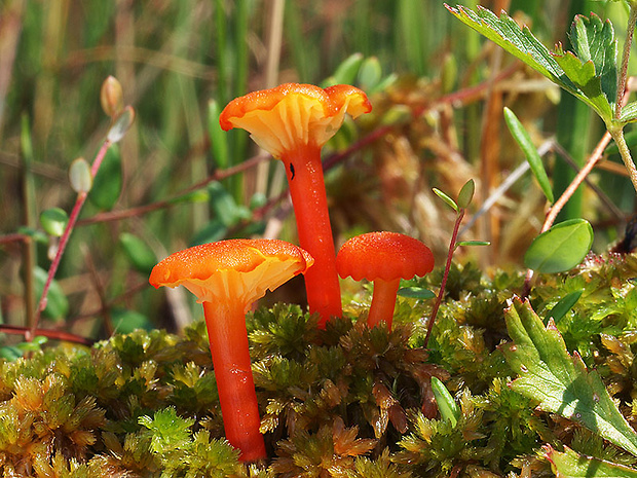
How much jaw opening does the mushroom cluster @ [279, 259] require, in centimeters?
3.2 cm
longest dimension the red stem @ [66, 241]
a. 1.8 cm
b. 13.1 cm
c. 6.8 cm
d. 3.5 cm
d
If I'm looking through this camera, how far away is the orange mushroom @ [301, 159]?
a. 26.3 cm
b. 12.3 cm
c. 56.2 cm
b
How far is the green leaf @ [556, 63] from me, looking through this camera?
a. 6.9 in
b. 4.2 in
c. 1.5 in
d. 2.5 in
b
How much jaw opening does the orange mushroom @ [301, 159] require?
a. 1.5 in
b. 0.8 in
b
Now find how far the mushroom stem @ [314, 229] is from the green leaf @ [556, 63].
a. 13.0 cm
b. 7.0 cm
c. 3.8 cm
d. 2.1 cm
c
